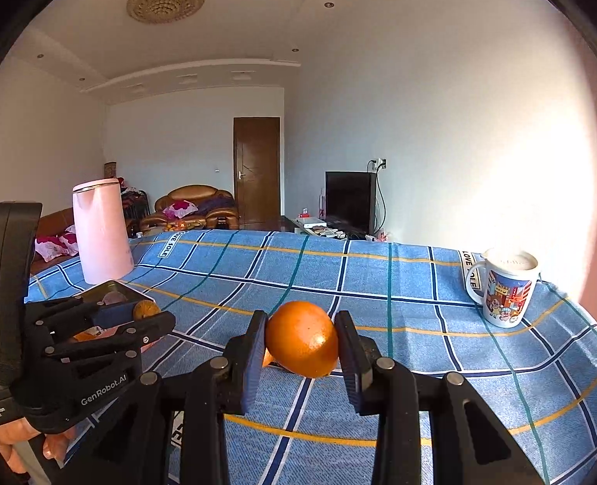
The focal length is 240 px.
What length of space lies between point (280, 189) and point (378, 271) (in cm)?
438.6

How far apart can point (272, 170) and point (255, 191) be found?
0.514 m

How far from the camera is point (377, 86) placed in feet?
5.000

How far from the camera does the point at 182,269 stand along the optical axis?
1.430ft

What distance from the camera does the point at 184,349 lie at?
228mm

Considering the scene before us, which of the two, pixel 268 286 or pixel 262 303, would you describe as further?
pixel 268 286

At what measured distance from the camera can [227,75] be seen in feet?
10.574

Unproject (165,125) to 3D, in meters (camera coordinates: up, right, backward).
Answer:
(2.179, -2.421, -3.496)

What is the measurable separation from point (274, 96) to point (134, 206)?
3.239 m

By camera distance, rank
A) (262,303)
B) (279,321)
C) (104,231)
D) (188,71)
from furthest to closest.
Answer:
(188,71) → (104,231) → (262,303) → (279,321)

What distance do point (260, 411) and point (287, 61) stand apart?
13.534ft

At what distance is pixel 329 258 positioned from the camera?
1.340ft

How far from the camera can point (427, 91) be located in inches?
42.42

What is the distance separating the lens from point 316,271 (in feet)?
1.292

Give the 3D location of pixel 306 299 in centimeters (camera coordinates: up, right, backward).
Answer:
(-8.3, 1.2, -34.4)

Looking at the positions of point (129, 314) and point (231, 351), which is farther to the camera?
point (129, 314)

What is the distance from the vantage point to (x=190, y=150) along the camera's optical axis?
378.0 cm
